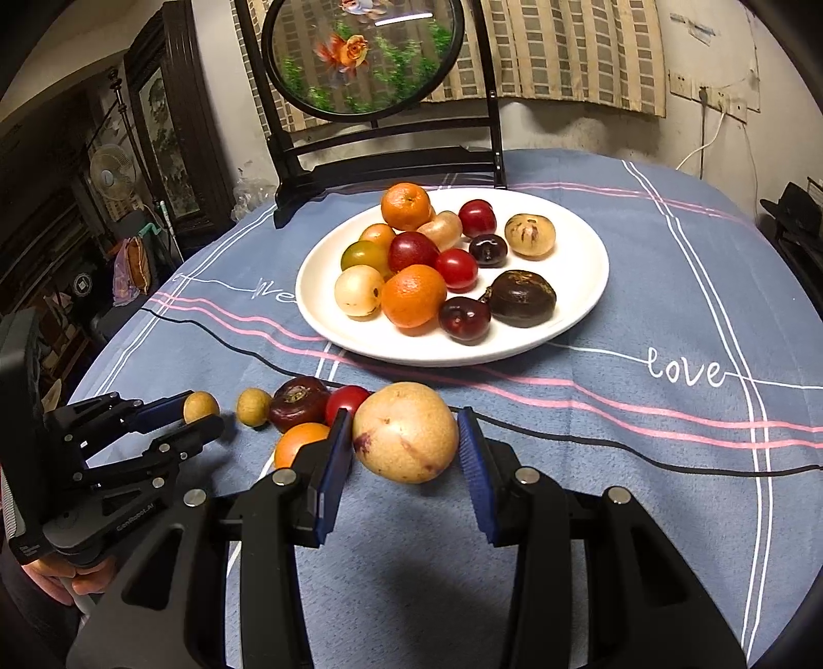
> Teleop here, how wide is the dark fruit at (464, 317) so I can set the jaws, in meters?
0.032
> What does the orange at (415, 291) measure across, in meters?
0.043
> Which of the white plate at (575, 268) and the pale fruit at (404, 430) is at the greater distance from the camera?
white plate
> Now find how far the dark fruit at (464, 317) is from the white plate at (575, 268). Report lengths in meters.
0.112
> Depth reading at the orange at (415, 291), in meters?
0.195
